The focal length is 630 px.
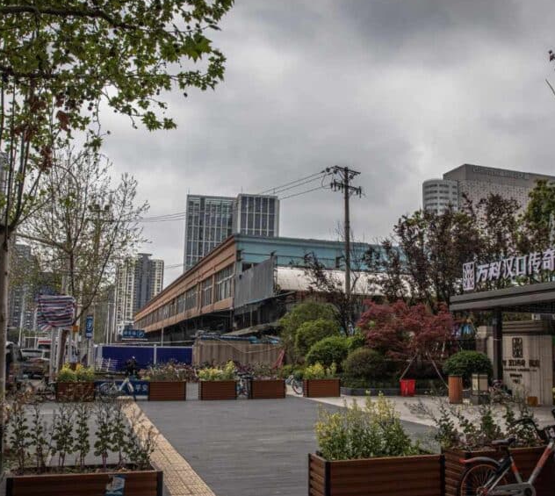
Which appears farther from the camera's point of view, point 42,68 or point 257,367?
point 257,367

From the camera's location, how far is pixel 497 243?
3001 centimetres

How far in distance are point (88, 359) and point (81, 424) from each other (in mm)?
28143

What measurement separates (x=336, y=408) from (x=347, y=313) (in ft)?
44.9

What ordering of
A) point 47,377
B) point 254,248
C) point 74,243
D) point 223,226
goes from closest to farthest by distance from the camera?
1. point 74,243
2. point 47,377
3. point 254,248
4. point 223,226

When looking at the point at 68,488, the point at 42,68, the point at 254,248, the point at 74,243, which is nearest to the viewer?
the point at 68,488

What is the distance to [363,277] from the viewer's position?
39162 mm

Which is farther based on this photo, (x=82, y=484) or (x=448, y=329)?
(x=448, y=329)

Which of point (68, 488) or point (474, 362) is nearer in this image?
point (68, 488)

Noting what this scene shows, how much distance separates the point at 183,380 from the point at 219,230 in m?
55.3

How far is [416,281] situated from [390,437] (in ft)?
80.8

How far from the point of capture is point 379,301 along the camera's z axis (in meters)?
35.2

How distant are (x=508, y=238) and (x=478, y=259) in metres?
2.52

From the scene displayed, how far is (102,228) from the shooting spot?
23624 mm

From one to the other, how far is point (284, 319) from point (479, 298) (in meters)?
13.8

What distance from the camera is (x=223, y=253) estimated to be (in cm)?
5172

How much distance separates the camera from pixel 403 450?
6.14 metres

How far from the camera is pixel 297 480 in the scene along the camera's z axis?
8.14 m

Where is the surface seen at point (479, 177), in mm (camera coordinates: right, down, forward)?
(18772, -6501, 58567)

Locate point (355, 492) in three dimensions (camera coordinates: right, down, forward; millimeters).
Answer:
(715, 2254, 5739)

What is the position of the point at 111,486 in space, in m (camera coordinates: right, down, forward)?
(-1.36, 1.96, 5.11)

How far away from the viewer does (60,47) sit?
7.88 m

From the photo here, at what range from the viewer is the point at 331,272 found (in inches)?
1458
